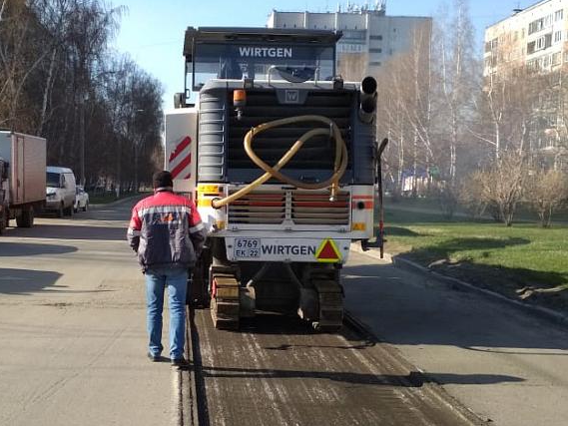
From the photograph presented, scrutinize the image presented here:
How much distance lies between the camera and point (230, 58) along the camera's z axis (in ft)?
34.9

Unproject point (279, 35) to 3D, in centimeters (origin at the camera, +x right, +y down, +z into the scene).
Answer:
(-7, -251, 1046)

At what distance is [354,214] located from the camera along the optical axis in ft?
28.5

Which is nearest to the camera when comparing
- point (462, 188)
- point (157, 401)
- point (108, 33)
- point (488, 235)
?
point (157, 401)

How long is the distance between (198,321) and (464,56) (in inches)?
1860

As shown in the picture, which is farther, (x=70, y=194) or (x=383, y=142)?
(x=70, y=194)

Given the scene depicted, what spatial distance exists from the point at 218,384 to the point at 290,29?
19.2ft

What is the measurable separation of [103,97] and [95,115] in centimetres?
189

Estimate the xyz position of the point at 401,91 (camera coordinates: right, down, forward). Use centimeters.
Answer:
(840, -872, 5368)

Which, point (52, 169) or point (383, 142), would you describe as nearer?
point (383, 142)

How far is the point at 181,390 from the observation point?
619 cm

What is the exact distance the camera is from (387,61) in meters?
59.2

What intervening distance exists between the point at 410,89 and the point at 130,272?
41963 mm

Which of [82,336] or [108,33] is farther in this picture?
[108,33]

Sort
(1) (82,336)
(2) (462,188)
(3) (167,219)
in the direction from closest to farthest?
(3) (167,219) < (1) (82,336) < (2) (462,188)

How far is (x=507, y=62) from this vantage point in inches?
2007

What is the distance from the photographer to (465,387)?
682 centimetres

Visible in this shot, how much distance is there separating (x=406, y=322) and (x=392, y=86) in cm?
4690

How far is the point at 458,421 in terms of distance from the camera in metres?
5.74

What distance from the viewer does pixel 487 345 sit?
878 cm

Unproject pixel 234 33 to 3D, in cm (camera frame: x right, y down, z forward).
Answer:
(-72, -259, 1061)

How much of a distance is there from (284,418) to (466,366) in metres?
2.76

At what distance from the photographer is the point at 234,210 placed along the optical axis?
842 cm
